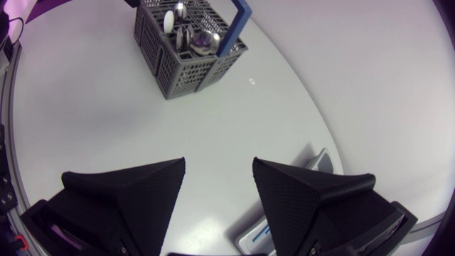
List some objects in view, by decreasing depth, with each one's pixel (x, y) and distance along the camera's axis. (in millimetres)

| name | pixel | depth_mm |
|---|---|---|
| gray plastic cutlery basket | [176, 74] | 224 |
| metal spoon | [180, 10] | 204 |
| metal spoon | [189, 32] | 193 |
| metal spoon | [179, 40] | 186 |

